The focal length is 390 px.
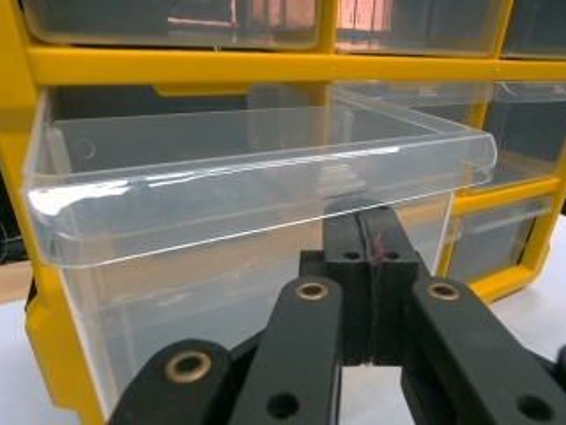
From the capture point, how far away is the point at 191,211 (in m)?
0.082

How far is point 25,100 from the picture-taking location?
0.446 ft

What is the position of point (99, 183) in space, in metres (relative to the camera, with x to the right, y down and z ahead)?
(-0.033, -0.005, 0.072)

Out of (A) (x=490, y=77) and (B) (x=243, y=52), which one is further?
(A) (x=490, y=77)

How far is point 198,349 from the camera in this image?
0.205ft

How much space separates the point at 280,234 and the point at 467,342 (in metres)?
0.066

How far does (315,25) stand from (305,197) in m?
0.117

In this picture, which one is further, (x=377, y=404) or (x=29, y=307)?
(x=377, y=404)

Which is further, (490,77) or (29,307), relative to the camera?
(490,77)

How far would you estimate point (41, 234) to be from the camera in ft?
0.235

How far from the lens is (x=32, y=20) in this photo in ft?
0.446

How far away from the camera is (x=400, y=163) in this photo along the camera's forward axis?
0.105 metres

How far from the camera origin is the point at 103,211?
7.4 cm

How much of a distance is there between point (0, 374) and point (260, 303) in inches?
9.92

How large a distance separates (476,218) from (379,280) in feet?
0.769

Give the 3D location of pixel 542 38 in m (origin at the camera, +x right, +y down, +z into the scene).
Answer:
(0.170, -0.115, 0.236)

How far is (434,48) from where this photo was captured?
0.676ft
